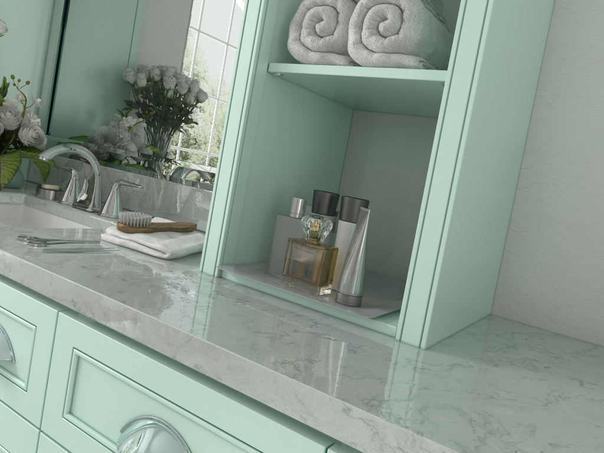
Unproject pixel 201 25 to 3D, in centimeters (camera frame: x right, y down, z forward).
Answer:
(-33, -59, 173)

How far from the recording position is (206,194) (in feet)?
5.47

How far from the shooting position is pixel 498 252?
1.15 meters

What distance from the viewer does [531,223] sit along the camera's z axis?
1.16 m

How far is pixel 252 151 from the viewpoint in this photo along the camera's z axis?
1084 mm

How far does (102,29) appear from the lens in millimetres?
2018

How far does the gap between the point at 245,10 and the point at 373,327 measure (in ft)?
2.20

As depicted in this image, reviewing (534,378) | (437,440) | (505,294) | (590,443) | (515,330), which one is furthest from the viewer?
(505,294)

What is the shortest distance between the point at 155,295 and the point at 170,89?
1103mm

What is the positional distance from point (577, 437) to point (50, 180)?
81.6 inches

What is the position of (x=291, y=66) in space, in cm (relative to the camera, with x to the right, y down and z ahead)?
(-2, -28, 105)

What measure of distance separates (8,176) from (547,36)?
5.40 ft

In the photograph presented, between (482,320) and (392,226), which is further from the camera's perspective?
(392,226)

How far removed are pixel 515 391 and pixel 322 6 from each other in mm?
750

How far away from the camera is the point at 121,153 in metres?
1.90

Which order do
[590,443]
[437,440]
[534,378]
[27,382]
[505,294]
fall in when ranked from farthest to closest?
[505,294], [27,382], [534,378], [590,443], [437,440]

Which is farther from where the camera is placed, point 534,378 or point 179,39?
point 179,39

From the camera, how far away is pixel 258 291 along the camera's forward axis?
102cm

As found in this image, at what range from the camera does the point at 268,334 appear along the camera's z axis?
767 mm

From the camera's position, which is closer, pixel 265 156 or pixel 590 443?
pixel 590 443

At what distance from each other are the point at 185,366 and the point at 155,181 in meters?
1.13

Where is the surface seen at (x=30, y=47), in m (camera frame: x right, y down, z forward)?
(-1.11, -0.64, 2.14)

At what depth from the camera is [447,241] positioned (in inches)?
32.4
